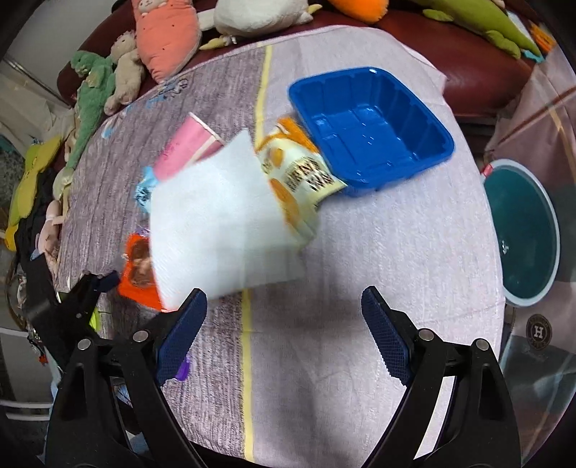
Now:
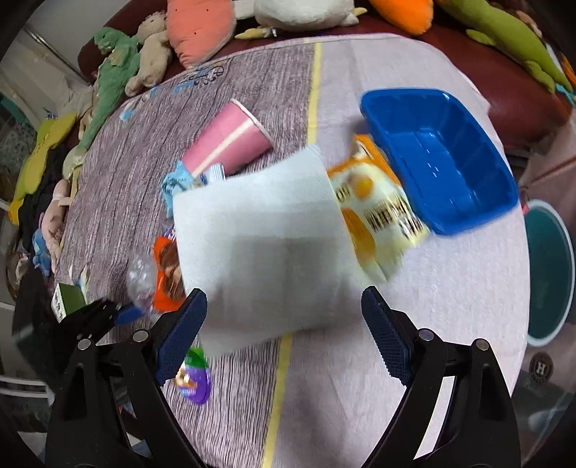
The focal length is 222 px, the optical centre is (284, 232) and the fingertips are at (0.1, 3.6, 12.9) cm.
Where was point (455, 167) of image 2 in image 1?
[394, 135]
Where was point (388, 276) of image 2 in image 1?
[315, 231]
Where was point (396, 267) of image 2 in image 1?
[318, 221]
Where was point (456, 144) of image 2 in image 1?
[392, 113]
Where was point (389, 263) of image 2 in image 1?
[312, 219]
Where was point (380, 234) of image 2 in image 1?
[297, 193]
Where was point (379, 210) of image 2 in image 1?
[290, 173]
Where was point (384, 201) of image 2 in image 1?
[292, 164]
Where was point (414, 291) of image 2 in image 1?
[358, 250]
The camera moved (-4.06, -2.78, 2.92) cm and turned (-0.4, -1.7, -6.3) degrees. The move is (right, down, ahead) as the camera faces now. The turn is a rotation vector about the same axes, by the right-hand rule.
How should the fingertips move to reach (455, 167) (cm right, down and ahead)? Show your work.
In image 1: (394, 135)
Lens distortion: too large to triangulate
Depth ≈ 17.5 cm
Right of the camera ≈ 18.0 cm
Down from the camera ≈ -6.8 cm
From the fingertips = (right, down, depth) − fingertips = (18.0, -6.8, 17.5) − (0.1, 3.6, 12.9) = (17.9, -10.4, 4.6) cm
Is that point where the fingertips would close? no
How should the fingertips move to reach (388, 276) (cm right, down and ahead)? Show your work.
In image 1: (315, 231)
Lens distortion: too large to triangulate
Depth ≈ 13.0 cm
Right of the camera ≈ 6.8 cm
Down from the camera ≈ 2.9 cm
From the fingertips = (right, down, depth) − fingertips = (6.8, 2.9, 13.0) − (0.1, 3.6, 12.9) = (6.7, -0.7, 0.1) cm
Is that point where the fingertips would close? no
